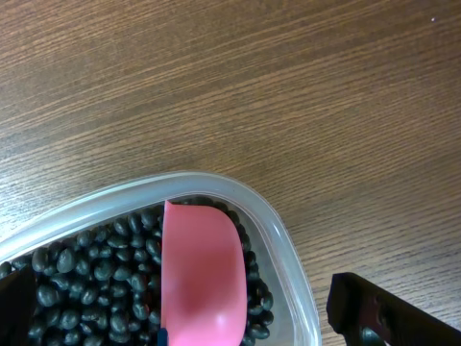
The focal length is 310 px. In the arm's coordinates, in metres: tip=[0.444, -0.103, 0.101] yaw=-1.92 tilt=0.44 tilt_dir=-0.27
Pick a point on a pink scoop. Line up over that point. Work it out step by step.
Pink scoop: pixel (197, 249)
Spot straight below the gripper: (190, 258)
Gap right in the picture ≈ 0.003 m
Gap up in the picture ≈ 0.003 m
Picture right, in the arm's axes = (cos(yaw), sin(yaw)) = (cos(-1.92), sin(-1.92)) = (-0.342, -0.940)
Picture up, in the arm's axes = (-sin(yaw), cos(yaw)) = (0.940, -0.342)
Move = gap right × picture right + gap up × picture up = 0.003 × (-0.342, -0.940) + 0.003 × (0.940, -0.342) = (0.002, -0.004) m
New position = tip + move = (0.444, -0.103) + (0.002, -0.004) = (0.446, -0.107) m
Length of the move = √(0.002² + (-0.004)²) = 0.004 m
Lined up already (within 0.02 m)? 0.004 < 0.02, so yes
